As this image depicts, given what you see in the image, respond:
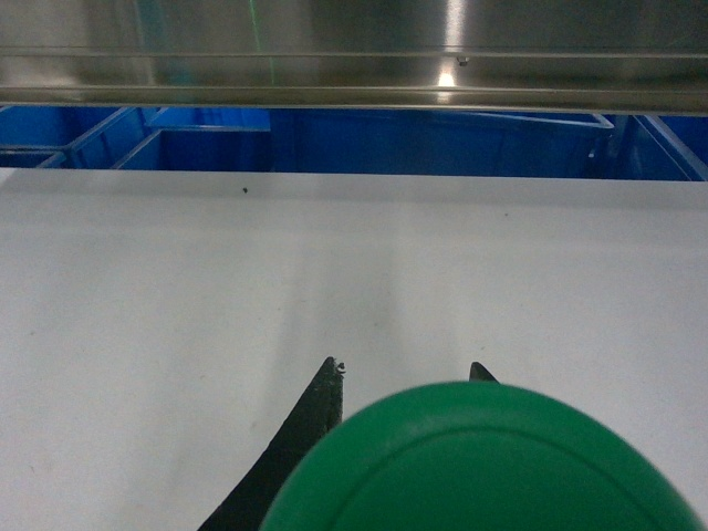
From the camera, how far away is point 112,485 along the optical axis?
0.216 m

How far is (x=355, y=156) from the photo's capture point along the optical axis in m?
0.639

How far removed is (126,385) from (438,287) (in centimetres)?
19.7

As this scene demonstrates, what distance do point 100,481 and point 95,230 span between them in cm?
20.0

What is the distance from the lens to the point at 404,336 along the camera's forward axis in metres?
0.268

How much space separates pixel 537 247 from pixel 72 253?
13.32 inches

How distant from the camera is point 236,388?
9.77 inches

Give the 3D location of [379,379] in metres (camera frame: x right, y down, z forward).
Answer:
(0.011, 0.058, 0.249)

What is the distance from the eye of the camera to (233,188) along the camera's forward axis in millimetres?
369

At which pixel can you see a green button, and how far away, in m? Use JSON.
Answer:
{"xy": [476, 466], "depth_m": 0.058}

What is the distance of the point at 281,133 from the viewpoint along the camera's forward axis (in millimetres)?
629

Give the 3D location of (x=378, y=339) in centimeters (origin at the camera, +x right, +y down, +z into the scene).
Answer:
(1.2, 3.8, 26.8)

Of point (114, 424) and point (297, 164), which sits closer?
point (114, 424)

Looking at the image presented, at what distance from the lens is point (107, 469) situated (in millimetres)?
221

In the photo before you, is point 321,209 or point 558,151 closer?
point 321,209

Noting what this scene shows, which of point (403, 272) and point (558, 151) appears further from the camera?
point (558, 151)

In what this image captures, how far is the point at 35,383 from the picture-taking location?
0.254 metres

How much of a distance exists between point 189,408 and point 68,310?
121 millimetres
